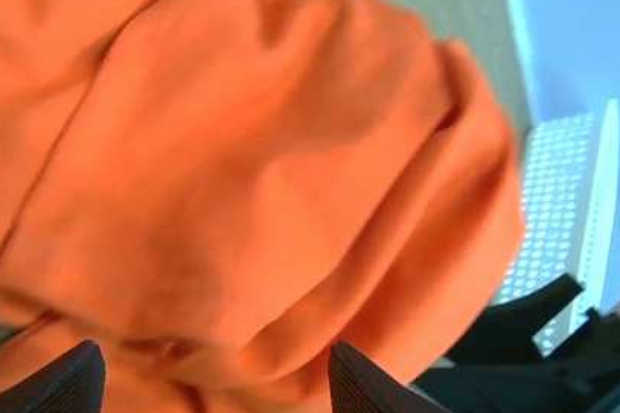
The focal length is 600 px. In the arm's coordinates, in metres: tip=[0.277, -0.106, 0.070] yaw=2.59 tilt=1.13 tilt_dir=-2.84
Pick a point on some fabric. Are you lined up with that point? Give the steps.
Fabric: at (69, 128)
Where the gripper would land if lowered vertically: (117, 330)
Error right in the picture ≈ -0.004 m
Error up in the picture ≈ 0.056 m
Picture right, in the arm's axes = (cos(yaw), sin(yaw)) = (cos(2.59), sin(2.59)) = (-0.852, 0.524)
Picture up, in the arm's axes = (-sin(yaw), cos(yaw)) = (-0.524, -0.852)
Move = error right * picture right + error up * picture up = -0.004 * (-0.852, 0.524) + 0.056 * (-0.524, -0.852) = (-0.026, -0.050) m
Goal = tip + move = (0.277, -0.106) + (-0.026, -0.050) = (0.251, -0.156) m
Length of the move = sqrt((-0.026)^2 + (-0.050)^2) = 0.056 m
Lined up (within 0.02 m)? 0.056 >= 0.02, so no
